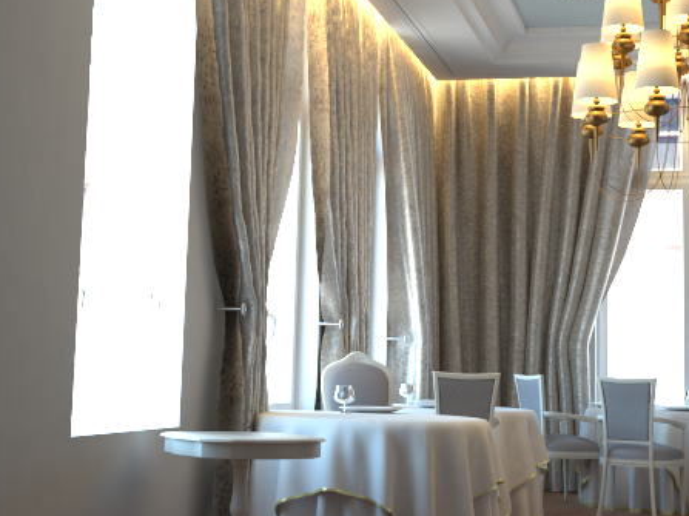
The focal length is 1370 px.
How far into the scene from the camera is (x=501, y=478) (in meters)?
8.20

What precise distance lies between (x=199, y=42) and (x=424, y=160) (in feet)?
18.4

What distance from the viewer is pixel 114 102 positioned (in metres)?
7.82

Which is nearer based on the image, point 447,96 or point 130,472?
point 130,472

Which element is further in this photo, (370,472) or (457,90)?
(457,90)

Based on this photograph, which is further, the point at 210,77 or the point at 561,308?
the point at 561,308

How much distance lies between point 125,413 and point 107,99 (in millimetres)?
1794

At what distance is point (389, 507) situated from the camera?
24.6 feet

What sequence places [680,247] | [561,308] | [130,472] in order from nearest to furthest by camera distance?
[130,472] < [561,308] < [680,247]

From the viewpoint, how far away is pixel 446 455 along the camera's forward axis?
25.5 ft

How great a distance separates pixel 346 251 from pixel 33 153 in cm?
477

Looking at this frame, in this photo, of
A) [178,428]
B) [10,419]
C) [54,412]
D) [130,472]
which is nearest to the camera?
[10,419]

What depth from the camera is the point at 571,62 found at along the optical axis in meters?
12.9

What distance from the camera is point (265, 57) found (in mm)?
8441

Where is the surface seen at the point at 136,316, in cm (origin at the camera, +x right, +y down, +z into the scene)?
(-117, 33, 767)

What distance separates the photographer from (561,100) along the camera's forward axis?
13775mm

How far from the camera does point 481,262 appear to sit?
1360cm

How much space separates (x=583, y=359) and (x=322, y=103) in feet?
15.0

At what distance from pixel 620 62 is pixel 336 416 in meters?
2.96

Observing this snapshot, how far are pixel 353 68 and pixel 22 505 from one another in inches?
221

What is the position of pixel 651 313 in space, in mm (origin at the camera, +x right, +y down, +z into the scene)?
(4438, 794, 19935)

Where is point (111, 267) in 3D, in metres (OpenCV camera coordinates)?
(-1.32, 0.05, 7.73)

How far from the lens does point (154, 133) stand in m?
7.74
